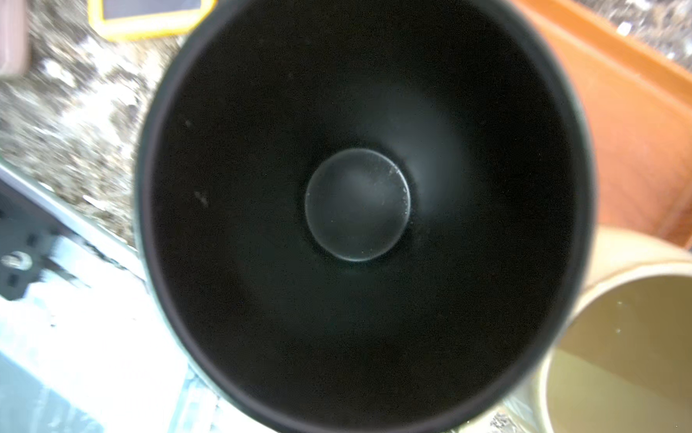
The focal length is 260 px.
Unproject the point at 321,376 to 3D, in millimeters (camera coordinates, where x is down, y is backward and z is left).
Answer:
(39, -68, 6)

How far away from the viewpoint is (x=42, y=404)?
21.5 cm

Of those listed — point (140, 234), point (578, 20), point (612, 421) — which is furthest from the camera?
point (578, 20)

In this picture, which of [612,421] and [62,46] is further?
[62,46]

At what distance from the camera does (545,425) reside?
0.09 metres

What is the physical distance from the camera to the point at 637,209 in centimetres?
16.8

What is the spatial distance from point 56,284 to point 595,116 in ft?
1.35

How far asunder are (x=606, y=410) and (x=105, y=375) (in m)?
0.33

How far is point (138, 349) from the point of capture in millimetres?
208

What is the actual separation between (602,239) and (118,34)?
0.972 feet

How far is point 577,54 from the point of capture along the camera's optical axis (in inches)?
6.55

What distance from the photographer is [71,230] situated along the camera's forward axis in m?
0.21

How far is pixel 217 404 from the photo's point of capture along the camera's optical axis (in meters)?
0.20

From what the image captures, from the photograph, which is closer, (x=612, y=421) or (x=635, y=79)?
(x=612, y=421)

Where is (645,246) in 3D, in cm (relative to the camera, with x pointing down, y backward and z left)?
(1.0, -9.6, -11.1)

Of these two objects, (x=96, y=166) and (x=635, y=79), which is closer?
(x=635, y=79)

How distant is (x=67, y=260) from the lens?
21.1cm

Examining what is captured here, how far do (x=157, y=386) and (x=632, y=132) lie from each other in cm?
37.8

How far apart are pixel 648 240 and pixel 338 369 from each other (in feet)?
0.41

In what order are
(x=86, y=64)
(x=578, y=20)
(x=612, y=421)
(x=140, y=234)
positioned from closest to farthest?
(x=140, y=234) < (x=612, y=421) < (x=578, y=20) < (x=86, y=64)

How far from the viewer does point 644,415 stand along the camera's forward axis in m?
0.11

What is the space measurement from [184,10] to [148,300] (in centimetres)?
19.8

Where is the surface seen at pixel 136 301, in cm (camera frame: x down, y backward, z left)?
(6.3, -20.7, 16.6)
